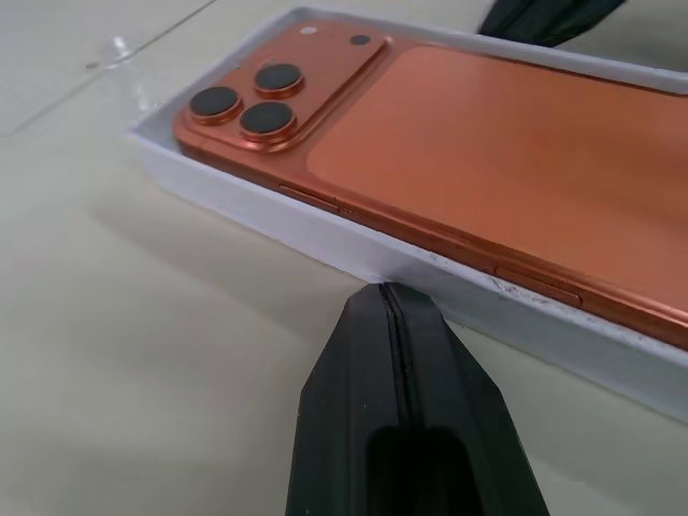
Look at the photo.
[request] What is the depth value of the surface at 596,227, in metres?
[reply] 0.085 metres from the camera.
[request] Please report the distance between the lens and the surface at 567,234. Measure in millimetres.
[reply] That's 84 millimetres.
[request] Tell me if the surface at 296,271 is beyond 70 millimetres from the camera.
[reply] yep
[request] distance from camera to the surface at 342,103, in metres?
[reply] The camera is 0.119 metres from the surface at 342,103.
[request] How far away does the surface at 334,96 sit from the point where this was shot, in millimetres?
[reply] Its depth is about 120 millimetres.
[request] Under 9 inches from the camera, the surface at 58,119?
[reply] yep
